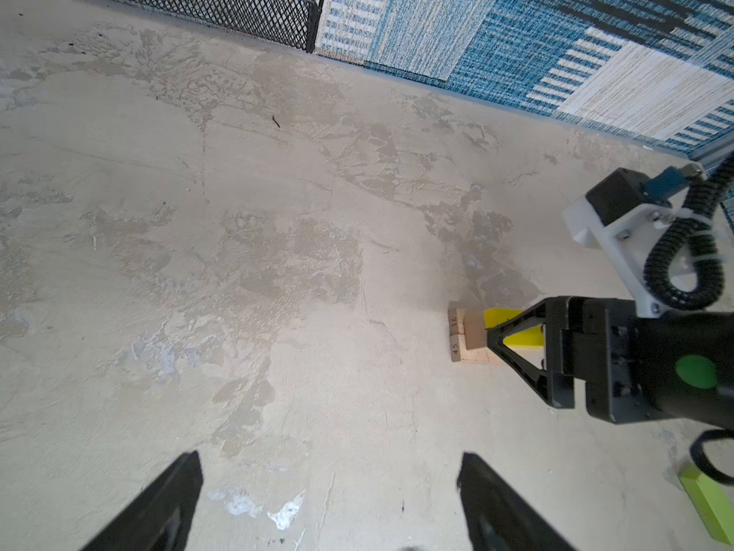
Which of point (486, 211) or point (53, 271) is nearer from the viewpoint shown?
point (53, 271)

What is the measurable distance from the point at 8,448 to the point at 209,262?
0.177 m

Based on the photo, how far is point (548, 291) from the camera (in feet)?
1.337

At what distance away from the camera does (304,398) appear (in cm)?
26.4

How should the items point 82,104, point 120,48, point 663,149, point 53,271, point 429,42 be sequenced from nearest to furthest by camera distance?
point 53,271 < point 82,104 < point 120,48 < point 429,42 < point 663,149

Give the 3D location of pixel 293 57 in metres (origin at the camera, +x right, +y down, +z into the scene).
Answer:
(-0.094, -0.260, 0.376)

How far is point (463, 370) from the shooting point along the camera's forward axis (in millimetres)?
329

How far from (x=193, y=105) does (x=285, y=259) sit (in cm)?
18.8

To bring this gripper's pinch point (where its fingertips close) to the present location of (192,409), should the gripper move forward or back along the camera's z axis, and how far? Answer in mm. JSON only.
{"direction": "forward", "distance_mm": 135}

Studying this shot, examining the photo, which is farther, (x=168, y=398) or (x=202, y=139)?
(x=202, y=139)

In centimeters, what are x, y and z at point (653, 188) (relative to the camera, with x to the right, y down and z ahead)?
(18.0, -5.2, 21.8)

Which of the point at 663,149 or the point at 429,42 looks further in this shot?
the point at 663,149

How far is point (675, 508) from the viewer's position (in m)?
0.375

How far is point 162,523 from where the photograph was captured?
0.068m

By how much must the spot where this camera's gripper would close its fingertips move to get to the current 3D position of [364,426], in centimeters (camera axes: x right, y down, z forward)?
(0.8, 7.5, 18.2)

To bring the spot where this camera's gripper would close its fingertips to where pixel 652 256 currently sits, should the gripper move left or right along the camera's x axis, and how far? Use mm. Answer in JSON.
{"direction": "right", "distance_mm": 175}

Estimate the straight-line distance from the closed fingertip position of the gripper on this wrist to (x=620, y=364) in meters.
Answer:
0.188

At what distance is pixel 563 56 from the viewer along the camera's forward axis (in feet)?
1.542

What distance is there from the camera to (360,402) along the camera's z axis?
0.281m

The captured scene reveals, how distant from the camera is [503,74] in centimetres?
48.5

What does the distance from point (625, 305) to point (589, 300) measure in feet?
0.059

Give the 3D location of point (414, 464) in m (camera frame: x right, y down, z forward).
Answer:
(0.040, 0.155, 0.283)

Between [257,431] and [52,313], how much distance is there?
18.1 cm

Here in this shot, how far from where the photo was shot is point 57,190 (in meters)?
0.235

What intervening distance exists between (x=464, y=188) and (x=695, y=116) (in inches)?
19.66

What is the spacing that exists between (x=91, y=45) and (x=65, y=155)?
0.431 ft

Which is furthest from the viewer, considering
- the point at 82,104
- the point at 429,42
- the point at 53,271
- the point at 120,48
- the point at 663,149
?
the point at 663,149
